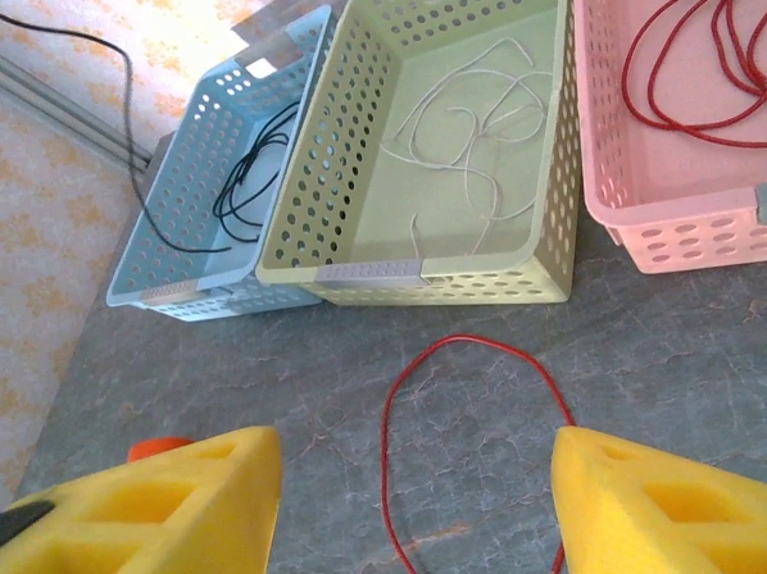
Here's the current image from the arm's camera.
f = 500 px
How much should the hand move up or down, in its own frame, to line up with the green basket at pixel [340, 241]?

It's 9.5 centimeters down.

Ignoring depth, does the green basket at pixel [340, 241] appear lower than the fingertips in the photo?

No.

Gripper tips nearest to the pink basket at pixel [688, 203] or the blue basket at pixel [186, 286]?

Closest is the pink basket.

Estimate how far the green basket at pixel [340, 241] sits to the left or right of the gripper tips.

It comes to 6.3 centimeters to the left.

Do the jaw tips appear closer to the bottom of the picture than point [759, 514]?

No.

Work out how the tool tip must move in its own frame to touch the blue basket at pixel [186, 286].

It's 17.8 centimeters to the left, 11.4 centimeters down and 27.2 centimeters forward.

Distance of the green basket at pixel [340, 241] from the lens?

The depth is 41.8 centimeters.

